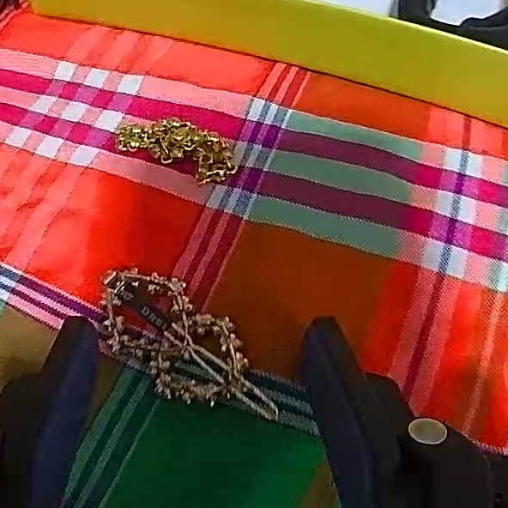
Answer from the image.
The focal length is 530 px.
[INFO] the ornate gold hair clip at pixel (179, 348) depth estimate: 13.2cm
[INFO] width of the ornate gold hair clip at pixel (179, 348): 2.5cm
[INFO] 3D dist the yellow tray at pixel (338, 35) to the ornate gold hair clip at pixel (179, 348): 10.7cm
